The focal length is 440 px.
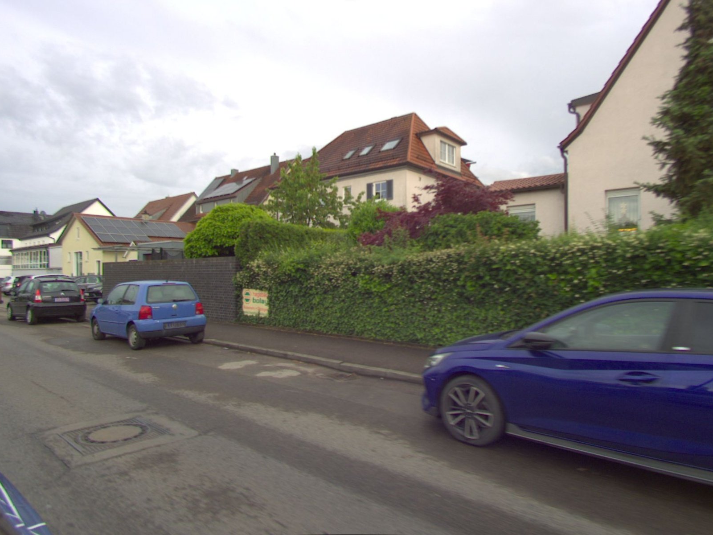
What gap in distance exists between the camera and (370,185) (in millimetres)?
26560

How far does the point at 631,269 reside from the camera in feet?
20.9

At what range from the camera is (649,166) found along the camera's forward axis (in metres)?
13.2

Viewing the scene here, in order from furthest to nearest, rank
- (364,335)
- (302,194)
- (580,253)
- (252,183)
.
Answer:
(252,183), (302,194), (364,335), (580,253)

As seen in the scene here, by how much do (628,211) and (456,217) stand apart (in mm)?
6460

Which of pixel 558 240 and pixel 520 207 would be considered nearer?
pixel 558 240

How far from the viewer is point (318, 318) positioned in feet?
34.8

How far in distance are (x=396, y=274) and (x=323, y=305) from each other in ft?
7.60

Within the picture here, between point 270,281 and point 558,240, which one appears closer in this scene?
point 558,240

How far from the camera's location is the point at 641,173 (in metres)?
13.3

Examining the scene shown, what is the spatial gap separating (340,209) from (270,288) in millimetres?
11989

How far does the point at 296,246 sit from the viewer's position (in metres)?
13.3

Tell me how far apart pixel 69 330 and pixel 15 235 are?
252 feet

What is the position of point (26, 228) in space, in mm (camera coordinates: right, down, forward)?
(-56033, -6507, 75007)

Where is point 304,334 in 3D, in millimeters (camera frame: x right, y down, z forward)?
(-1268, 1579, 10853)

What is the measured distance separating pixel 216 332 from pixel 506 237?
7714mm

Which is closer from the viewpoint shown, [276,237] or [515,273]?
[515,273]

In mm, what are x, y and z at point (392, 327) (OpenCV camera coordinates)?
(747, 1193, 9211)

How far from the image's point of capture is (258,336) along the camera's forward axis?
37.0ft

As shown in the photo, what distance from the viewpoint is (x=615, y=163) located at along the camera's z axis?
13.8m

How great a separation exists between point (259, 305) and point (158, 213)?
168ft

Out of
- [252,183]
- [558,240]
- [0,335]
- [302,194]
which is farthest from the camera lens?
[252,183]

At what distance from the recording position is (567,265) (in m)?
6.93
